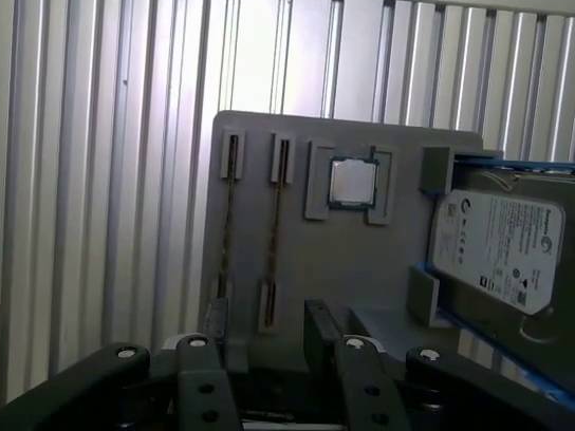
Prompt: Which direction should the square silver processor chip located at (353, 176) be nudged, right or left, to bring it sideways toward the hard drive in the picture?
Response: right

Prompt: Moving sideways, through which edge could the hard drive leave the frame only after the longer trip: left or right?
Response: left

